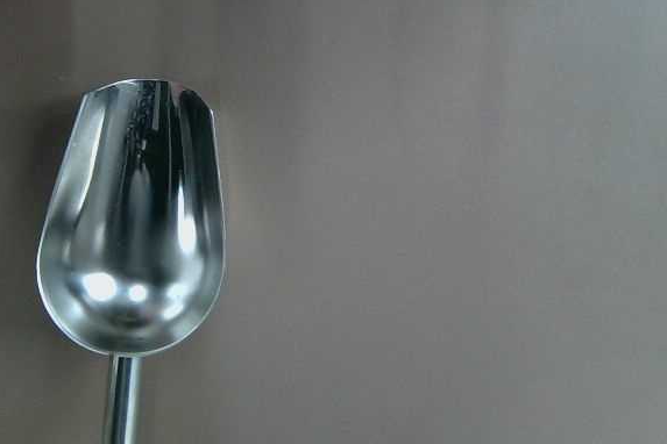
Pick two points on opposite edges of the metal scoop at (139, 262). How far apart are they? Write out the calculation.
Actual size ≈ 9.6 cm
Edge pixels: (37, 262), (224, 262)
Size in pixels = 224 - 37 = 187 px
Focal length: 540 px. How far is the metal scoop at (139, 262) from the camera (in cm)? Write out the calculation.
Distance = focal length * actual size / size in pixels = 540 * 9.6 / 187 = 27.7 cm
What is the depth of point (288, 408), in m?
0.343
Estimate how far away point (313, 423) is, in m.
0.345
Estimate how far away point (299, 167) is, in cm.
32.1
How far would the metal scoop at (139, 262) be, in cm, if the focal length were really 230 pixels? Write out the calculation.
Distance = focal length * actual size / size in pixels = 230 * 9.6 / 187 = 11.8 cm
